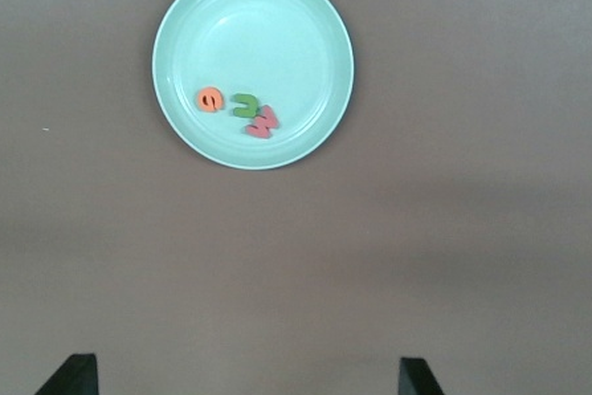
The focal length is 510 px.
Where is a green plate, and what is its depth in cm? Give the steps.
Pixel: (257, 16)
Opposite edges: (151, 67), (354, 67)
Apparent span = 354 - 151 = 203 px
Real span: about 20.0 cm
Depth = focal length * real span / apparent span = 510 * 20.0 / 203 = 50.2 cm
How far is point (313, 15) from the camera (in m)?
0.50
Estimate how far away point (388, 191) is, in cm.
56.5
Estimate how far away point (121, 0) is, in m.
0.51
